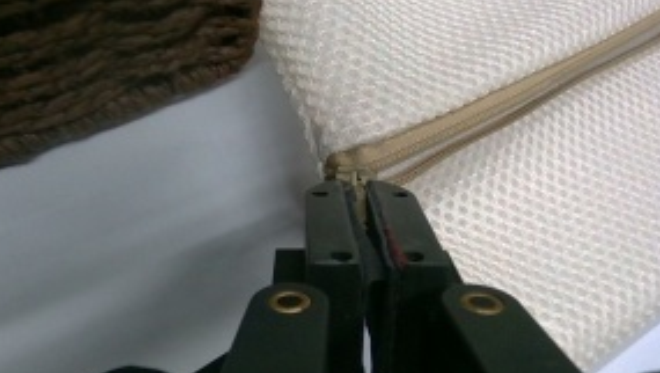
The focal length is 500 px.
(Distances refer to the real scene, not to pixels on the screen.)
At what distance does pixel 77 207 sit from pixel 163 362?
0.142 ft

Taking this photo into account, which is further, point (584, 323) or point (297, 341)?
point (584, 323)

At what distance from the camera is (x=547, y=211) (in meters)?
0.14

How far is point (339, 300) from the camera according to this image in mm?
75

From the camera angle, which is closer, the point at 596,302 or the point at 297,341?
the point at 297,341

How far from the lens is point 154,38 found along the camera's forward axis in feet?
0.38

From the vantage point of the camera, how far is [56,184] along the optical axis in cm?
12.1

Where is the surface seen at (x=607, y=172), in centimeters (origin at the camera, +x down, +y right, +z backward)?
(-0.4, 8.4, -15.6)

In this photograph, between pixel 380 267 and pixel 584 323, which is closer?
pixel 380 267

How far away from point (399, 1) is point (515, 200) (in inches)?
2.92

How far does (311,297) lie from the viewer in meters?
0.07

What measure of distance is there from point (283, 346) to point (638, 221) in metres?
0.13

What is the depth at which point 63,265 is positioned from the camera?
0.373 feet

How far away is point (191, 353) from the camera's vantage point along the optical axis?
0.11 metres

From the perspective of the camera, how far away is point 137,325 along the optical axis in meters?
0.11

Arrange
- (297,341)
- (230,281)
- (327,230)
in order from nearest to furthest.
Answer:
(297,341), (327,230), (230,281)

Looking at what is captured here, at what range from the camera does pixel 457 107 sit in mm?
137

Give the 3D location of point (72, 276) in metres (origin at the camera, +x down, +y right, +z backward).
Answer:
(0.021, -0.060, -0.113)

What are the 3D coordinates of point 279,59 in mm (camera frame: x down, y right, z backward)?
(-35, -14, -138)

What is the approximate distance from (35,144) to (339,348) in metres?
0.09

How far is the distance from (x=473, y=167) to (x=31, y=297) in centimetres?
11.2

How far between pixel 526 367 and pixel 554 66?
5.21 inches

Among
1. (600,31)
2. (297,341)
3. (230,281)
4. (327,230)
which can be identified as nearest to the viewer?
(297,341)
